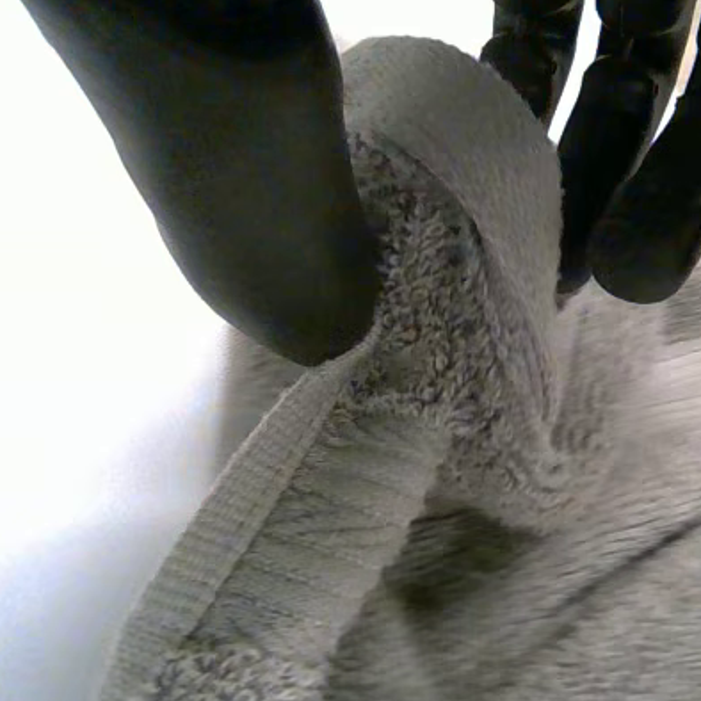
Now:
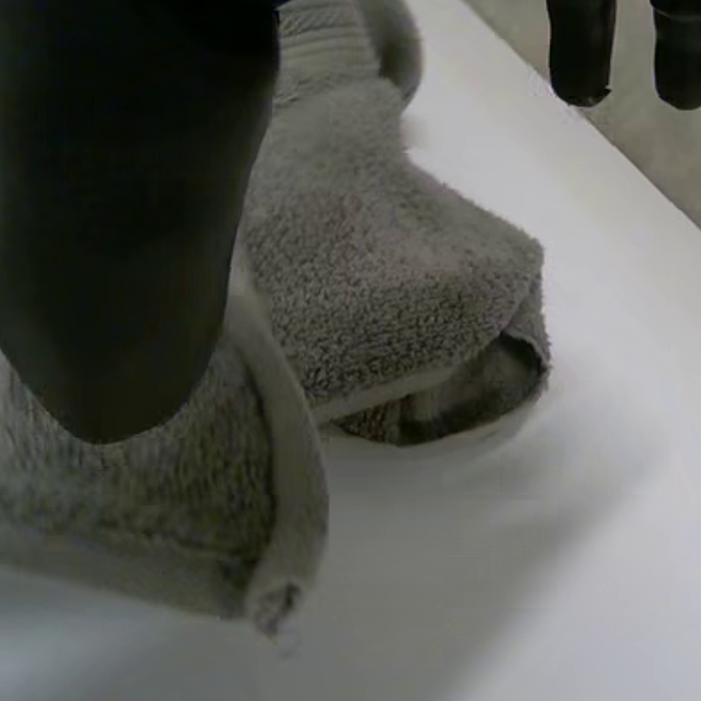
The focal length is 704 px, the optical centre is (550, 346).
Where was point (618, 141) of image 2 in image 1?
out of view
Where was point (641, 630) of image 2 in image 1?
out of view
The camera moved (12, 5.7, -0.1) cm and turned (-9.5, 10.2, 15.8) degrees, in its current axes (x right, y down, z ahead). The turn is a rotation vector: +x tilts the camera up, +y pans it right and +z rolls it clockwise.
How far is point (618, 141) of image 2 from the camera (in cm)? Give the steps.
Match in image 1: out of view, so can't triangulate
Depth by eye ≈ 67.1 cm
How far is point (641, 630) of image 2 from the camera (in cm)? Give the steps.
Match in image 1: out of view, so can't triangulate
Depth by eye ≈ 38.0 cm
